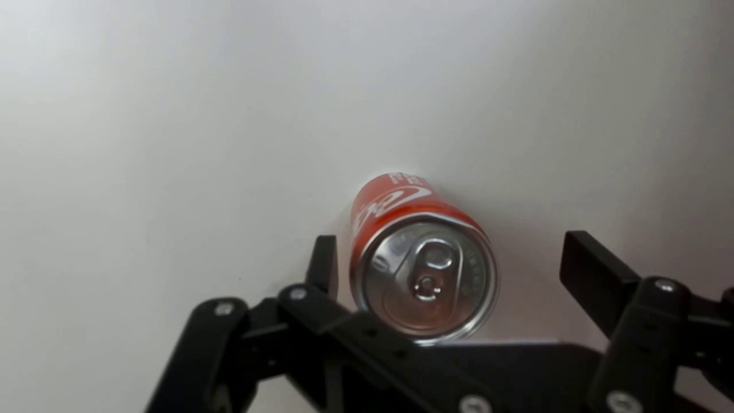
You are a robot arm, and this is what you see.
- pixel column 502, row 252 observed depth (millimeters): 261
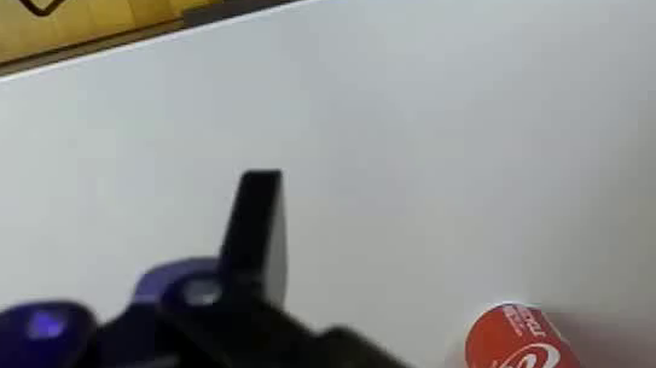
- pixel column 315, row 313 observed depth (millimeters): 504
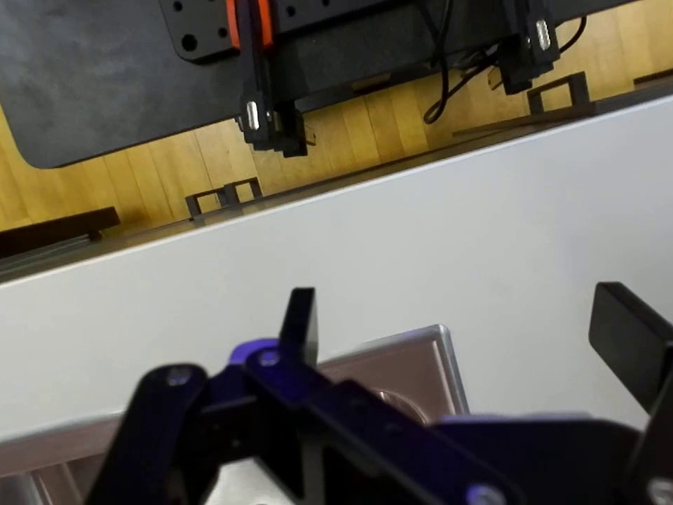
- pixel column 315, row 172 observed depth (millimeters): 1321
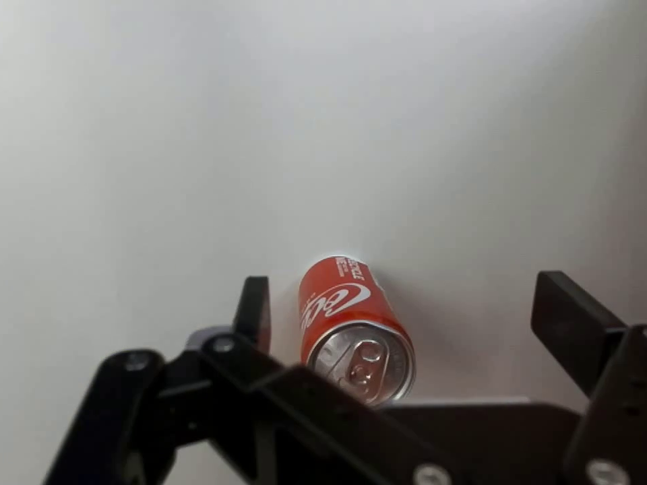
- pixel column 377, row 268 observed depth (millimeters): 336
